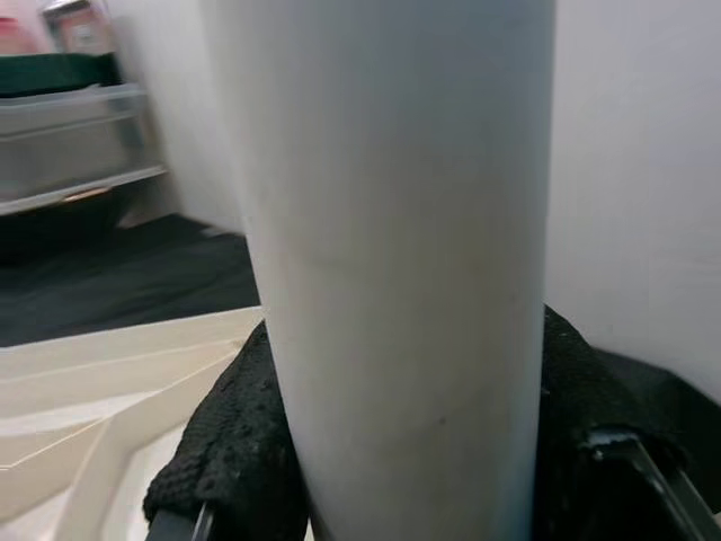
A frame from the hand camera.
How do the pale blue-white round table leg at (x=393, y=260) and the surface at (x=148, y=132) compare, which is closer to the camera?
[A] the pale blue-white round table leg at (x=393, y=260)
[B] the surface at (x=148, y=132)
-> A
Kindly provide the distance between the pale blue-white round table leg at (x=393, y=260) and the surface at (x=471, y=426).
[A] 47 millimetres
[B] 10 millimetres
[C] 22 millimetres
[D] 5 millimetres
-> C
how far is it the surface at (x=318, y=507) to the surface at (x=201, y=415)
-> 20 millimetres
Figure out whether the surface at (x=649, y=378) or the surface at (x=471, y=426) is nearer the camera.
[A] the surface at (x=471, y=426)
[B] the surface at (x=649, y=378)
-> A
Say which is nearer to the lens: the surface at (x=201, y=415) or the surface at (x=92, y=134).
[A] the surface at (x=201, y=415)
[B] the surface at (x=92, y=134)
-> A
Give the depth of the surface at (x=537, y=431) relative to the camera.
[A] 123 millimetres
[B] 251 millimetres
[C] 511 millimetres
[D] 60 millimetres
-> D
